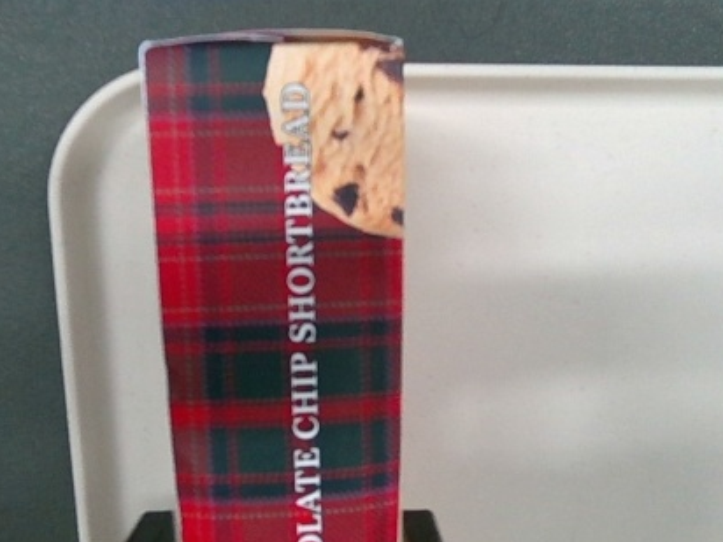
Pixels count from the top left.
The surface at (716,2) appears at a camera distance of 8.0 inches.
A straight line from the surface at (716,2) to the surface at (601,309) would be 3.7 inches long.
Measured from the camera, the closer of the surface at (529,195) and the surface at (397,479) is the surface at (397,479).
